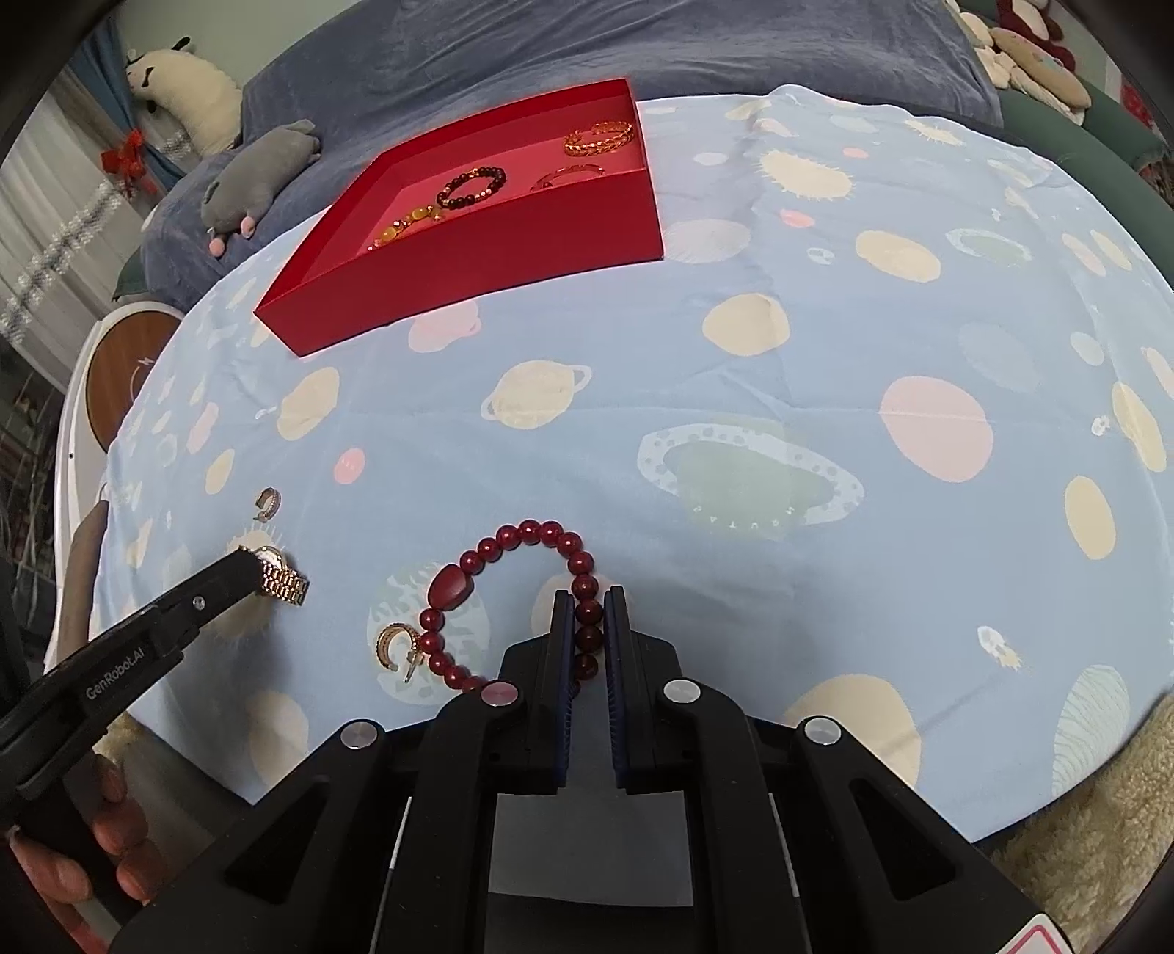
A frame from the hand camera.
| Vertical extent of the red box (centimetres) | 5.0 |
